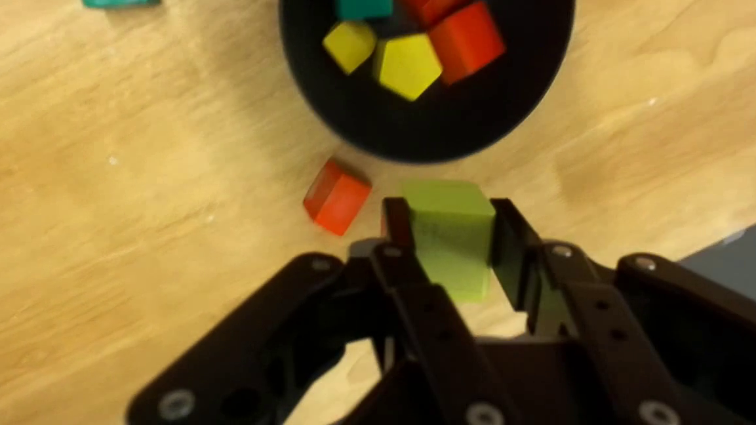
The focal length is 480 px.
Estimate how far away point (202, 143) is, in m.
0.340
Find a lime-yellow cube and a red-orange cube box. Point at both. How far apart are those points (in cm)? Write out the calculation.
Lime-yellow cube: at (350, 40), depth ≈ 30.8 cm
Red-orange cube box: at (338, 193), depth ≈ 33.0 cm
Offset across the image ≈ 9.8 cm
Depth offset = 33.0 − 30.8 = 2.2 cm
Distance = √(offset across the image² + depth offset²) = √(9.8² + 2.2²) = 10.0 cm
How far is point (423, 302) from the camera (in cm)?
9.8
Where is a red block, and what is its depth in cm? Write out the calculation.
Position in the image: (467, 42)
Edges: (438, 55), (496, 26)
Size in pixels = √((496 − 438)² + (55 − 26)²) = 65 px
True size ≈ 4.2 cm
Distance = focal length × true size / size in pixels = 480 × 4.2 / 65 = 31.0 cm
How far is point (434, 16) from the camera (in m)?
0.303
